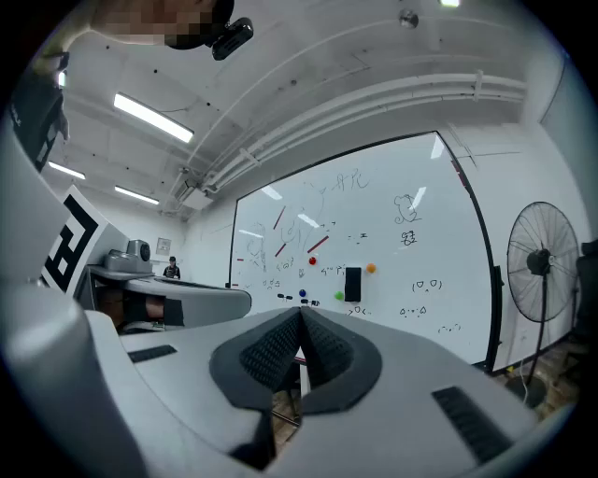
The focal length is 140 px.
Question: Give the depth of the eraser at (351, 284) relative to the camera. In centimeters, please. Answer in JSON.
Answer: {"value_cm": 43.0}

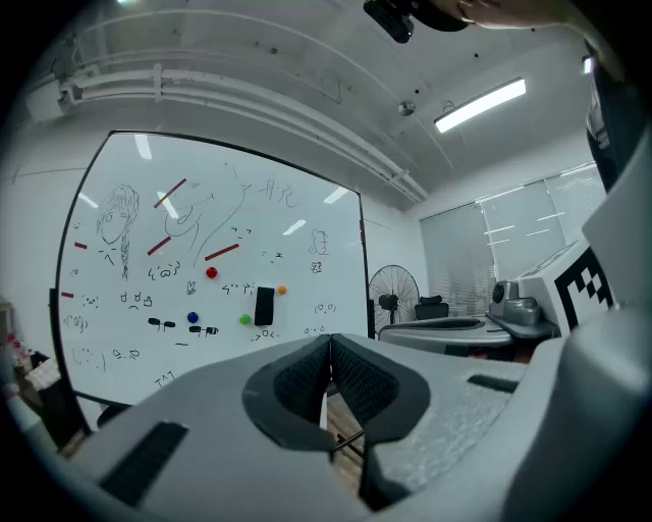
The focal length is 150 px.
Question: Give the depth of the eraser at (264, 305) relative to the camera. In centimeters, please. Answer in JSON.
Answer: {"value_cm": 42.4}

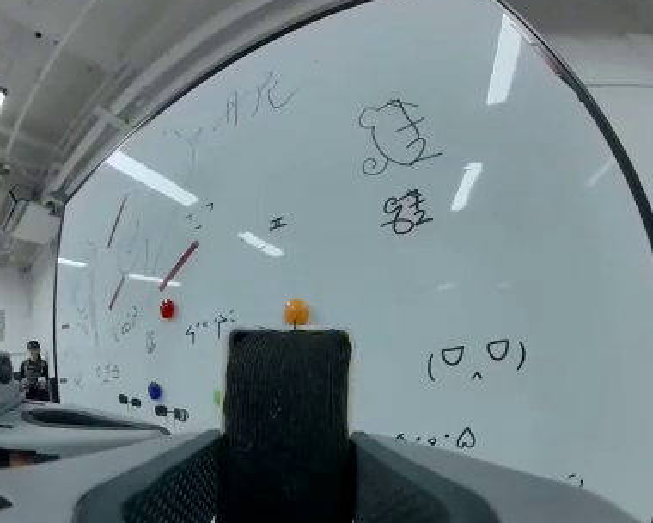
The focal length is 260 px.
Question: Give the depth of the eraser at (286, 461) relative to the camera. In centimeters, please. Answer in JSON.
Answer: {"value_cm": 8.1}

